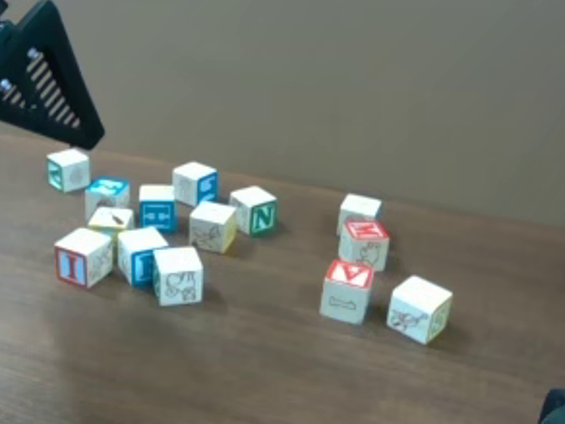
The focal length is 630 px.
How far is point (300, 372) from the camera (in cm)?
38.9
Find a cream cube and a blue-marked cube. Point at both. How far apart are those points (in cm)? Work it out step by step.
Cream cube: at (418, 314), depth ≈ 41.5 cm
Blue-marked cube: at (155, 213), depth ≈ 53.1 cm
Difference across the image ≈ 19.8 cm
Depth difference = 53.1 − 41.5 = 11.6 cm
Straight-line distance = √(difference across the image² + depth difference²) = √(19.8² + 11.6²) = 22.9 cm
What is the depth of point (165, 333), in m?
0.415
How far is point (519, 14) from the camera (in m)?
0.520
